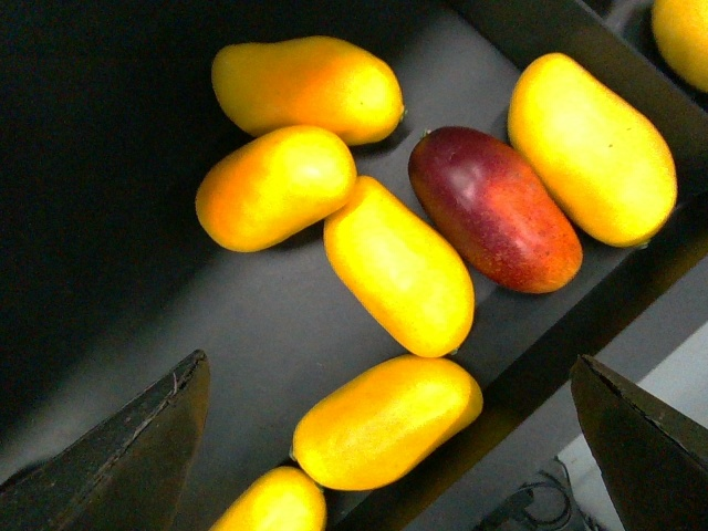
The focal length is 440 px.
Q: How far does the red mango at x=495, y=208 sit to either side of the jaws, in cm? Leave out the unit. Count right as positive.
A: 6.5
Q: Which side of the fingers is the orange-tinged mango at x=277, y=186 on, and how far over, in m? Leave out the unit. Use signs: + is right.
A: -0.048
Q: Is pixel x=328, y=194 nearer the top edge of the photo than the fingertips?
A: yes
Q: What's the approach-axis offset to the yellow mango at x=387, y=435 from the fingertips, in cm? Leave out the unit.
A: 9.0
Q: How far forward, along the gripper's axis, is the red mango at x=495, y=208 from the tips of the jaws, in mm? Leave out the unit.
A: 139
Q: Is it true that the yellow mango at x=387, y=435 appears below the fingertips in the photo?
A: yes
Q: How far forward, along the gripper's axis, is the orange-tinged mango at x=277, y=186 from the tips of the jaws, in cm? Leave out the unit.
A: 14.3
